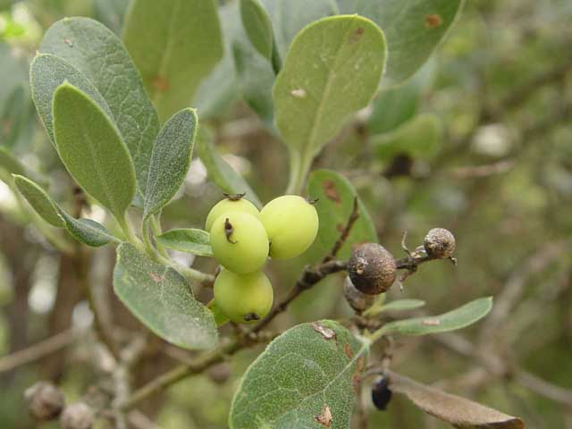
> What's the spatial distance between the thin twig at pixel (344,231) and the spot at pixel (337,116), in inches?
1.0
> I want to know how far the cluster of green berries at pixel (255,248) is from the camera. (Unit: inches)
4.7
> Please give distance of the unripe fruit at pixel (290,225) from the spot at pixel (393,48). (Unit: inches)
2.0
